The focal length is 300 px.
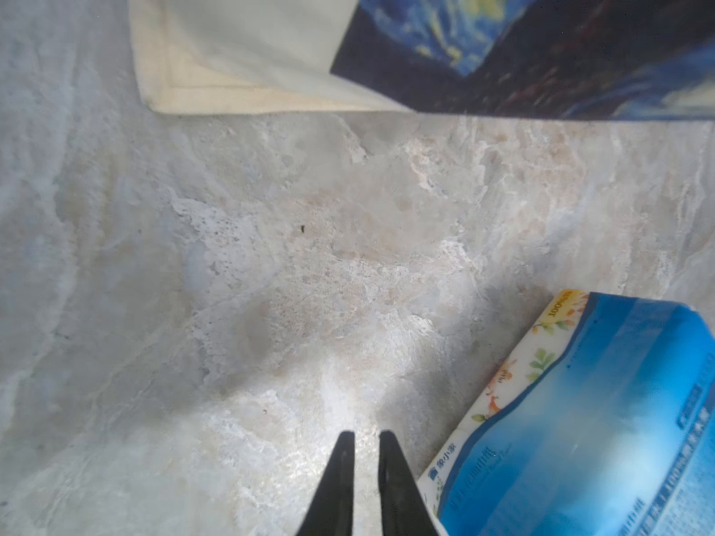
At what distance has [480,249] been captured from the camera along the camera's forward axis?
163 mm

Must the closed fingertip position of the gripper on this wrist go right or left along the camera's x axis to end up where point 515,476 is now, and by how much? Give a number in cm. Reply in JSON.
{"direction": "right", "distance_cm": 6.0}

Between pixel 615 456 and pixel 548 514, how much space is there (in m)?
0.031

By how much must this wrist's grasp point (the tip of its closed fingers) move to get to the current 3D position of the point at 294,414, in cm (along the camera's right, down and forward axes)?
(-3.3, 1.2, 4.6)

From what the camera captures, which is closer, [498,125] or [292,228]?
[292,228]

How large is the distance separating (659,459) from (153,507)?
0.198 meters

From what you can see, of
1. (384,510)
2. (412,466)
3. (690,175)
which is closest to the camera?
(384,510)

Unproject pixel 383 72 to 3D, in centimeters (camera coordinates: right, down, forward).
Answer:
(0.8, -5.2, 8.6)

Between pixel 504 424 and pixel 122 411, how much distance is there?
0.541 feet

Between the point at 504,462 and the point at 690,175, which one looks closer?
the point at 504,462

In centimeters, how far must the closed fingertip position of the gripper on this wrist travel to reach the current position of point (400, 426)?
6.6

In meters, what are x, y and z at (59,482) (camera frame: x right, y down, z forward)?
(-0.117, 0.079, 0.120)

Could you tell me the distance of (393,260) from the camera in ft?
0.497

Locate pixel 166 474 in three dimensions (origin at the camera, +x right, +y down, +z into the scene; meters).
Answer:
(-0.080, 0.082, 0.129)

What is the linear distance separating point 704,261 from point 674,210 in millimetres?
46

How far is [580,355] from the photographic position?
0.134m

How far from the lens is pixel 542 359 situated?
147mm

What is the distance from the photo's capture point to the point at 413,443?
0.154 metres

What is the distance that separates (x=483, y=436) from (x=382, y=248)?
0.318 ft

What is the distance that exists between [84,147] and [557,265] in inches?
9.36

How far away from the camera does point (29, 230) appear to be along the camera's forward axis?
0.119 m

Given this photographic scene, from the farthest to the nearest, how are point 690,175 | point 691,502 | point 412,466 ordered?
point 690,175 → point 412,466 → point 691,502

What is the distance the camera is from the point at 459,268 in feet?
0.526

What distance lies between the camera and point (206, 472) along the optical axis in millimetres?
132

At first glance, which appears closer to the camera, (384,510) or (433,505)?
(384,510)

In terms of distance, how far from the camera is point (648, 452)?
0.336ft

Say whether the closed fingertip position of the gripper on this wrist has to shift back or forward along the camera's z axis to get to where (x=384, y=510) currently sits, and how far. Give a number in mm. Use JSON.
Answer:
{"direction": "back", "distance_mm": 22}
